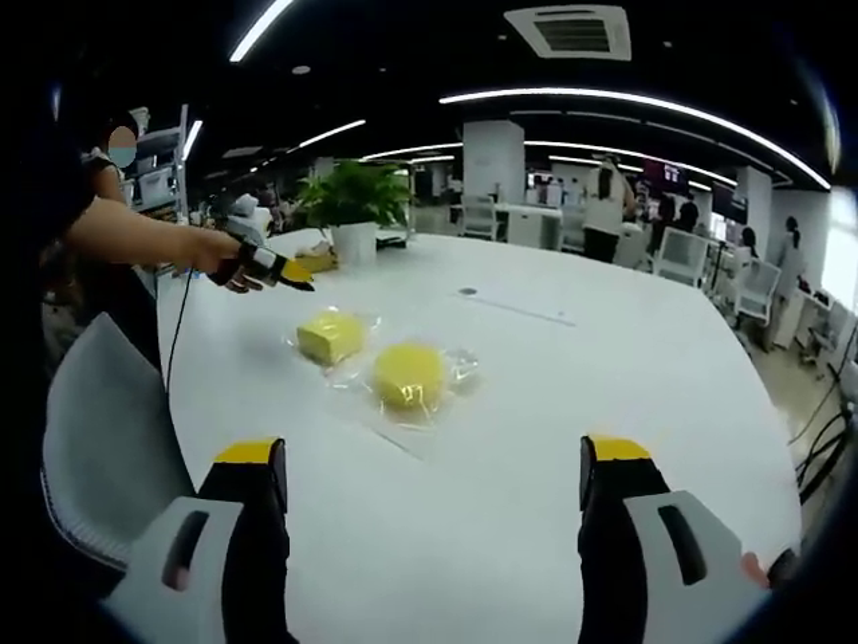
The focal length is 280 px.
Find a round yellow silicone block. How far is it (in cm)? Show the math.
Location: (409, 369)
Edge pixels: (374, 376), (443, 376)
Size in pixels = 443 - 374 = 69 px
Real size ≈ 7.6 cm
Distance = focal length * real size / size in pixels = 280 * 7.6 / 69 = 30.8 cm
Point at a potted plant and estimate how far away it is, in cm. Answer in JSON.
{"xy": [362, 197], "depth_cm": 76.6}
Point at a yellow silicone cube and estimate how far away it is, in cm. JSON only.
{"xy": [331, 336], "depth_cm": 37.4}
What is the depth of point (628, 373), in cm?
33.0
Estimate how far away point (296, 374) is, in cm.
35.8
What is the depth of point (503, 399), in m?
0.312
